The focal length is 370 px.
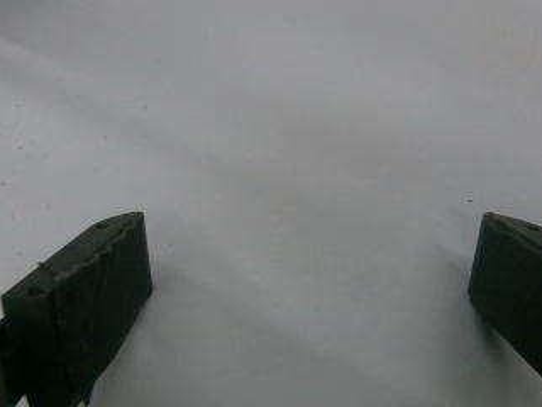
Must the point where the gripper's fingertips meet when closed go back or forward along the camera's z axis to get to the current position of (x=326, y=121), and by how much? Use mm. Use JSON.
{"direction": "forward", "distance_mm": 20}

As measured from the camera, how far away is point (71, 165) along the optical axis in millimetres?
125

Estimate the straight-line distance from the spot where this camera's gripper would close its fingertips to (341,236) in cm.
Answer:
1.1

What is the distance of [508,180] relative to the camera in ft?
0.396

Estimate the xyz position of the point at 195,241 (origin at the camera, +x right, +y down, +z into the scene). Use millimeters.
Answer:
(-23, 12, 112)

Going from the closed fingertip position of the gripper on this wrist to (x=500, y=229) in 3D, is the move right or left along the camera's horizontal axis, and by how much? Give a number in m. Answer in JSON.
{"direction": "right", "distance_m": 0.039}

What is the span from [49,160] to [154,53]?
59 mm

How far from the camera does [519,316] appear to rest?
74 millimetres

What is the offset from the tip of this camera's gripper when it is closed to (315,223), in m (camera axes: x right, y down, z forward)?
(0.004, -0.002, 0.002)

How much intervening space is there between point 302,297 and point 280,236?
20mm

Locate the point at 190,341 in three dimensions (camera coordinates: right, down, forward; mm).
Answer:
(-22, 37, 99)

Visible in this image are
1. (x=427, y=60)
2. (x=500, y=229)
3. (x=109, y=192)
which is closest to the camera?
(x=500, y=229)

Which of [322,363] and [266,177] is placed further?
[266,177]

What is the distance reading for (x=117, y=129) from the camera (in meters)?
0.132

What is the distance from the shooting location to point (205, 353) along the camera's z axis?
98 millimetres

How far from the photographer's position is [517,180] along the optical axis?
121 millimetres

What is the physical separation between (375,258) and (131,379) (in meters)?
0.075

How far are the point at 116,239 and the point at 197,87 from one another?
8.5 centimetres

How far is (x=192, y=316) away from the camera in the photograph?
10.2cm

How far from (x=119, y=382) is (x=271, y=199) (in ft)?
0.218

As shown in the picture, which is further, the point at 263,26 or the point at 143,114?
the point at 263,26

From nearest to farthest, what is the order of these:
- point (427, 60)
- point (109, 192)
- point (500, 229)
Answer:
point (500, 229) → point (109, 192) → point (427, 60)

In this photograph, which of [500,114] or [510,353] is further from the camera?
[500,114]

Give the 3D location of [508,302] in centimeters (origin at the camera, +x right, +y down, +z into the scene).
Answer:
(5.1, 2.1, 7.7)

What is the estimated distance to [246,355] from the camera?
0.098 meters

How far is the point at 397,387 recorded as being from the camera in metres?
0.094
